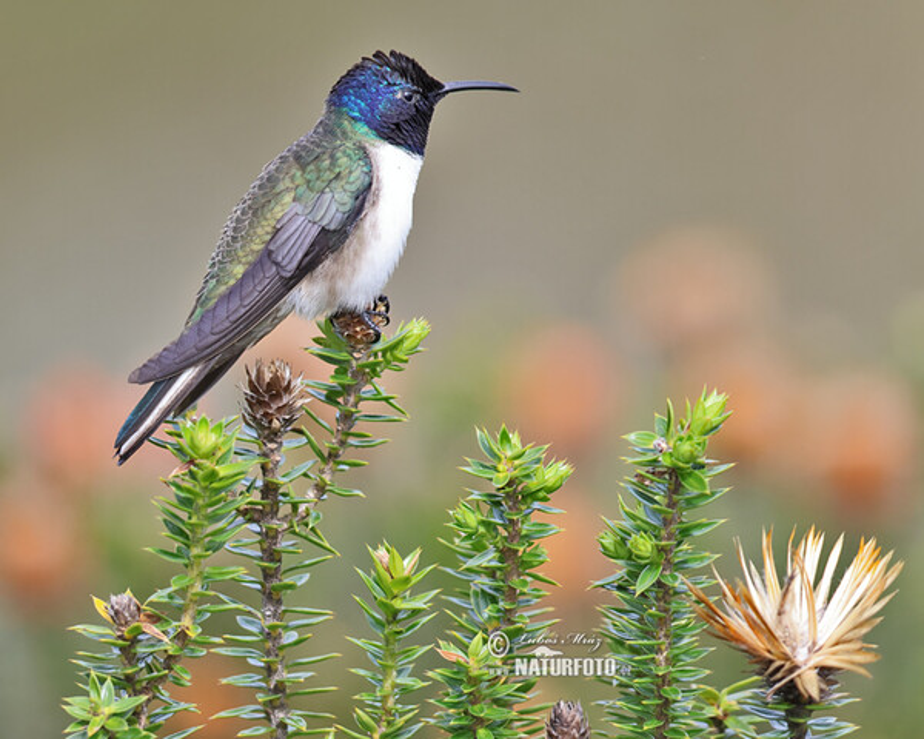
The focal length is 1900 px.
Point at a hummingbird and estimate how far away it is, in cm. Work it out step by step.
Position in the image: (304, 233)
Endpoints: (119, 461), (433, 79)
Span in the image = √((433 − 119)² + (461 − 79)²) = 494 px
True span ≈ 10.8 cm
Depth = focal length × true span / span in the image = 1900 × 10.8 / 494 = 41.5 cm
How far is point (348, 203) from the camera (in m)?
0.42
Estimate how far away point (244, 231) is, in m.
0.41
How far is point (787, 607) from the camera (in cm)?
26.3
